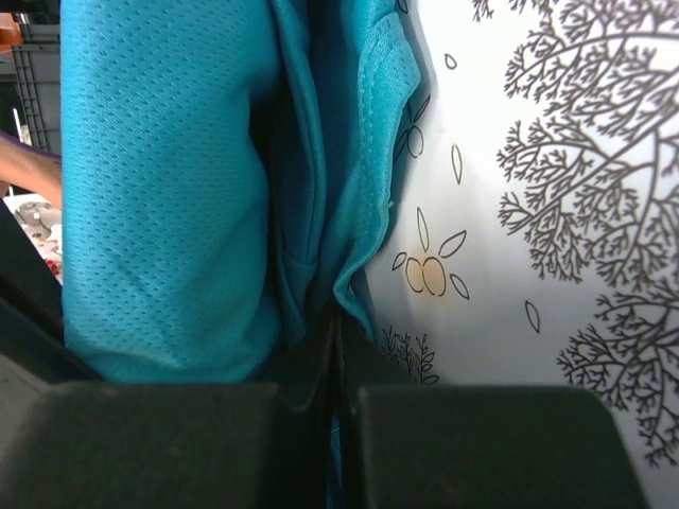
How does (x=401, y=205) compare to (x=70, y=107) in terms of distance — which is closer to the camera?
(x=70, y=107)

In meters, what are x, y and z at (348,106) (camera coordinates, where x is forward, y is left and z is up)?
(0.107, -0.002, 0.039)

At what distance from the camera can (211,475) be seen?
2.9cm

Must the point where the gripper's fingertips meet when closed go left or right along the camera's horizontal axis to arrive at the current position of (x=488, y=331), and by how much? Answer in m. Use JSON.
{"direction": "right", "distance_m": 0.032}

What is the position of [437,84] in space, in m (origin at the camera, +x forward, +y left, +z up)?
(0.085, -0.020, 0.036)

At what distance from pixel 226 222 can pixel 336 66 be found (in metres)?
0.051

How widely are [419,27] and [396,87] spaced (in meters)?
0.013

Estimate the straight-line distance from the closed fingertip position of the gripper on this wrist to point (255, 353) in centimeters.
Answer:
4.5

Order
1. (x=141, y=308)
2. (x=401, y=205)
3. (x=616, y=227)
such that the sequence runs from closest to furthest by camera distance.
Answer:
(x=616, y=227) < (x=141, y=308) < (x=401, y=205)

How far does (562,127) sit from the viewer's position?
62 mm

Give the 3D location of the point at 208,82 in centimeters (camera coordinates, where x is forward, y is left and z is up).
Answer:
(8.1, 2.6, 3.5)

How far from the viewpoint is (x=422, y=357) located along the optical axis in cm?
11.0

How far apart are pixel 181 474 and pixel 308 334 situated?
0.082 meters

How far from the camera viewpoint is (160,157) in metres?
0.079

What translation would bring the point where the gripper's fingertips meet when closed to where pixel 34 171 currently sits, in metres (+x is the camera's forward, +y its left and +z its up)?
(0.698, 0.627, 0.200)

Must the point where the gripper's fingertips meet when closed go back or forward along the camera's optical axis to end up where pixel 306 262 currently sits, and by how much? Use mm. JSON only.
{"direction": "back", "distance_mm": 22}

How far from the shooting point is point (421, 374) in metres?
0.113

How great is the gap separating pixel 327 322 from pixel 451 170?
5.8cm

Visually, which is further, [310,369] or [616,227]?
[310,369]

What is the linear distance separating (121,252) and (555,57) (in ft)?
0.266

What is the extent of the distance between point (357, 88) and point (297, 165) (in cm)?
2.8

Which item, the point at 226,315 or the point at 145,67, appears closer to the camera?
the point at 145,67

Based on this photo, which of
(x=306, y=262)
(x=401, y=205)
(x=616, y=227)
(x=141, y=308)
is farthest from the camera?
(x=306, y=262)

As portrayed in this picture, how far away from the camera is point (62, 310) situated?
87 mm

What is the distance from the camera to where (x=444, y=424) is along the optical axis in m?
0.031

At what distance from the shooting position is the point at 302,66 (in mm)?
101

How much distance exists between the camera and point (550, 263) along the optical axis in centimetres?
6.8
